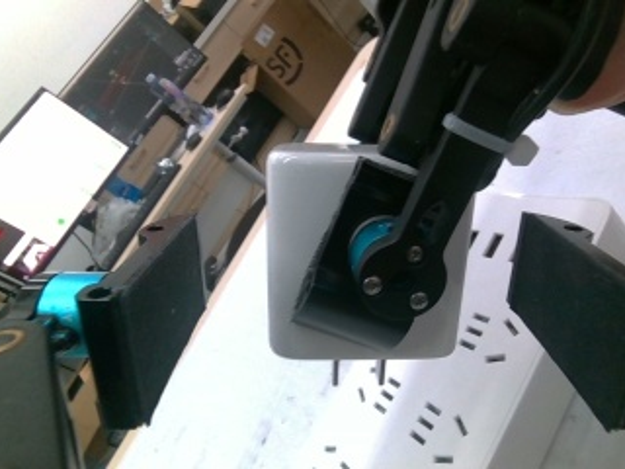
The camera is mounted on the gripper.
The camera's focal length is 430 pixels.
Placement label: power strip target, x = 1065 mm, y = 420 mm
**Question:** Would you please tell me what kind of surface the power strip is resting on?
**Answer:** It is resting on a white tabletop.

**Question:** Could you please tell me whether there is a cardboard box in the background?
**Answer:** Yes, there is a cardboard box in the background.

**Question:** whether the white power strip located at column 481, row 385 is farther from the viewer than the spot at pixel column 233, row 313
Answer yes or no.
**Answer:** no

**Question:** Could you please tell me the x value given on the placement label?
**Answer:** 1065 mm

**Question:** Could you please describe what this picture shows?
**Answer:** A black robotic gripper holds a white plug adapter with metal prongs above a white power strip, with monitors and a cardboard box in the background.

